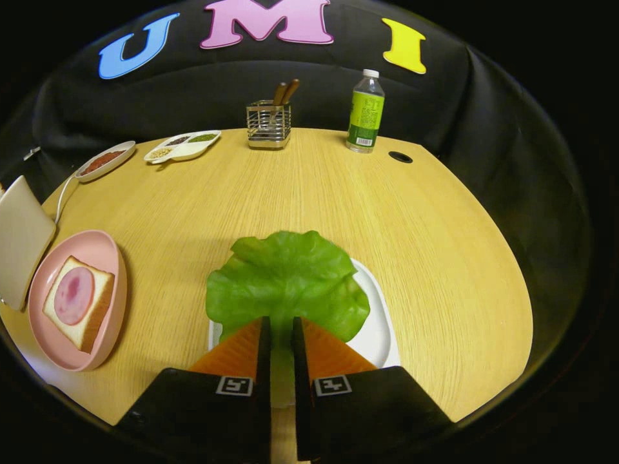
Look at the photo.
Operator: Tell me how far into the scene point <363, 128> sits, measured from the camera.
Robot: ~13 inches.
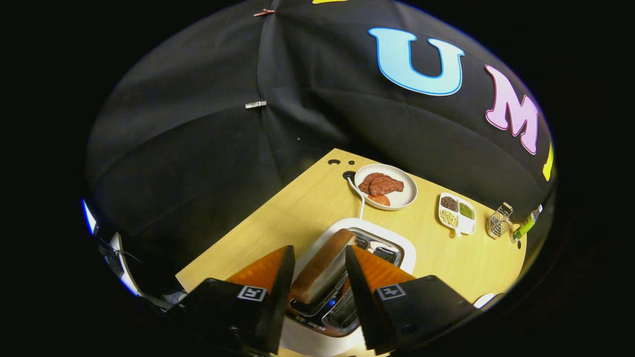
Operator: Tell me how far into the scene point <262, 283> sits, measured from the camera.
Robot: ~3 inches.
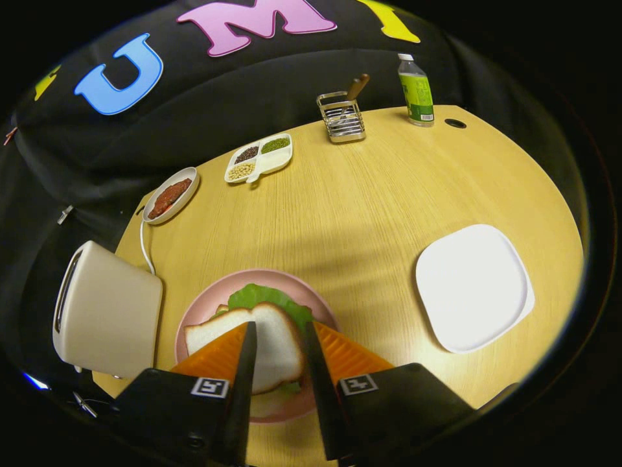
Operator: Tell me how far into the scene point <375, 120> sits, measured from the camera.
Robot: ~17 inches.
